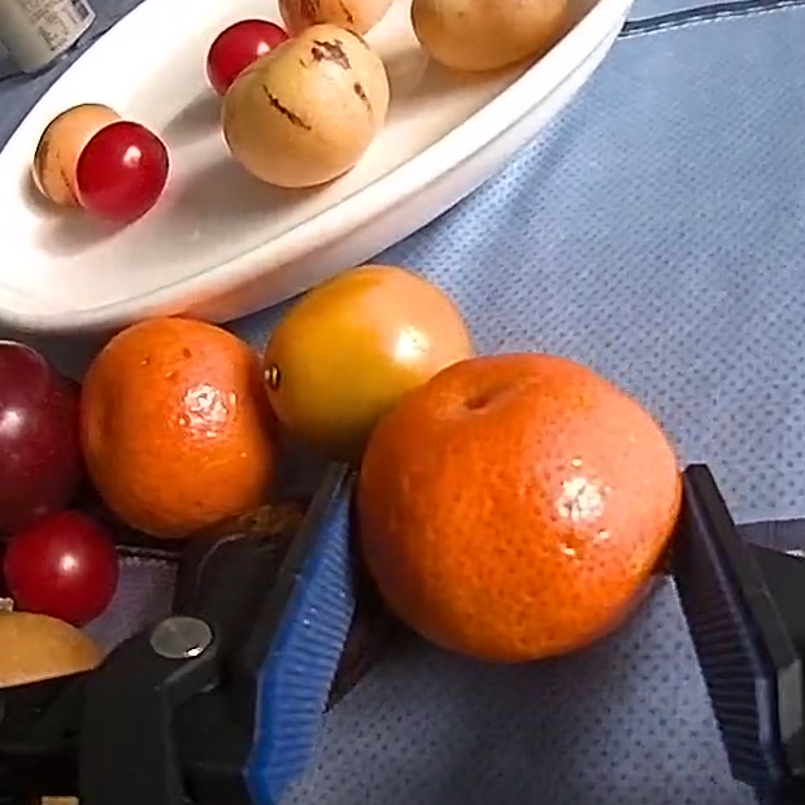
Q1. Tell me the width of the large orange at (516, 503) in the real world. A rough figure will do.
A1. About 4 centimetres.

Q2. Please determine how far apart the cherry tomato at (120, 175) and the large orange at (516, 503) are. A rough figure will do.
A2. About 19 centimetres.

Q3. Which is farther from the spot the photo was taken from, the cherry tomato at (120, 175) or the large orange at (516, 503)?
A3. The cherry tomato.

Q4. Estimate how far from the lens the plate at (25, 251) is. A rough figure will do.
A4. About 23 centimetres.

